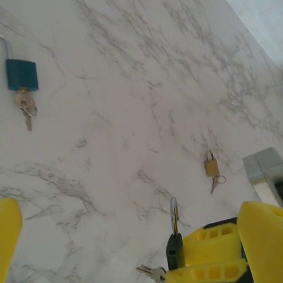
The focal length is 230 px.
whats the distance to the small brass padlock at x=211, y=167 from the gripper fingers
=> about 30.6 centimetres
Are my fingertips within 20 centimetres of the key at x=154, y=272? True or false?
=> true
Relative to where the hand is now, is the blue padlock at x=21, y=74 left or right?
=> left
